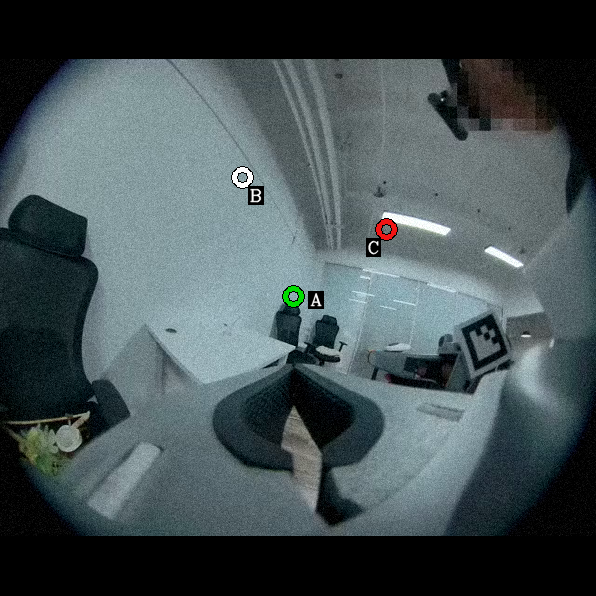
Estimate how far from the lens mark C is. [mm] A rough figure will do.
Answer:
3001
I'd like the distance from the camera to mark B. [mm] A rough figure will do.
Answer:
931
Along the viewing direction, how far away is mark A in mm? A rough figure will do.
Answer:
2637
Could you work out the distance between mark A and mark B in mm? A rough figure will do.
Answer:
2020
